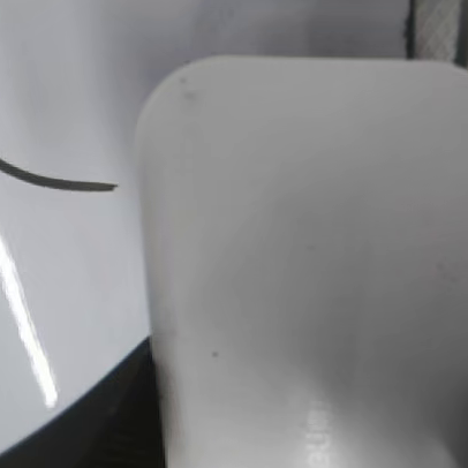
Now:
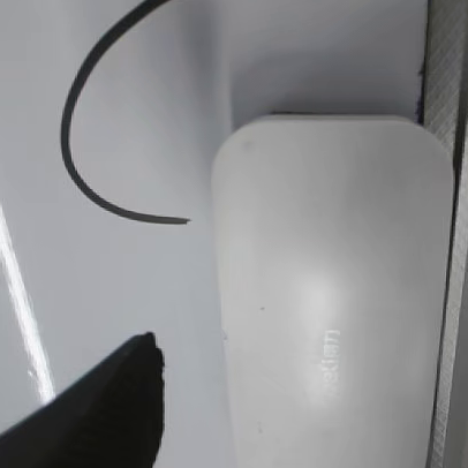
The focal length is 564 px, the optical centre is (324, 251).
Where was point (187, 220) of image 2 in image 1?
[115, 185]
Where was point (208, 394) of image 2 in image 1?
hidden
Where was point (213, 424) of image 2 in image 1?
hidden
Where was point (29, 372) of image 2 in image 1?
out of view
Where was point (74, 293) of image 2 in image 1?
out of view
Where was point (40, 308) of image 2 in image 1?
out of view
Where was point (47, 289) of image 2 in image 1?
out of view
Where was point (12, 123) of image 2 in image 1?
out of view
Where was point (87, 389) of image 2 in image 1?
on the gripper
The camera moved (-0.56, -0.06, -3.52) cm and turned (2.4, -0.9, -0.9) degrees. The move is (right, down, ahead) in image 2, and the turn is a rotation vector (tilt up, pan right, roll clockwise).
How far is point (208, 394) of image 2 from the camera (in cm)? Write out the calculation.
Same point in image 1: hidden, so can't triangulate
Depth ≈ 21.1 cm
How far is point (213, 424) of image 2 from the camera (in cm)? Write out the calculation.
Same point in image 1: hidden, so can't triangulate
Depth ≈ 21.8 cm
